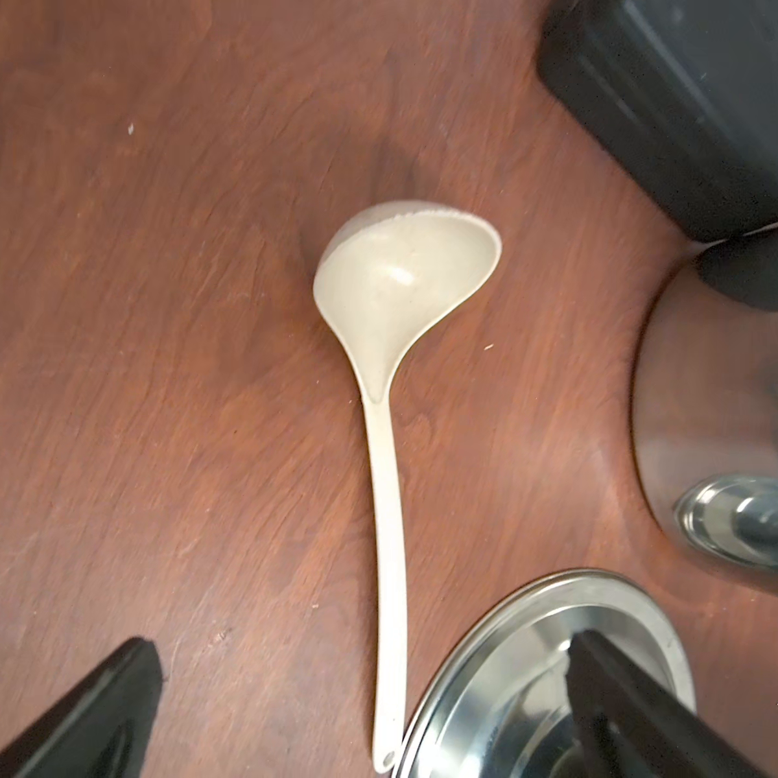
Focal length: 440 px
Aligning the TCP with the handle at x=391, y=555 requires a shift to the right.
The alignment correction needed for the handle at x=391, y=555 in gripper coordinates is 1.3 cm right and 8.0 cm down.
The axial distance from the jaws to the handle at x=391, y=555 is 10.5 cm.
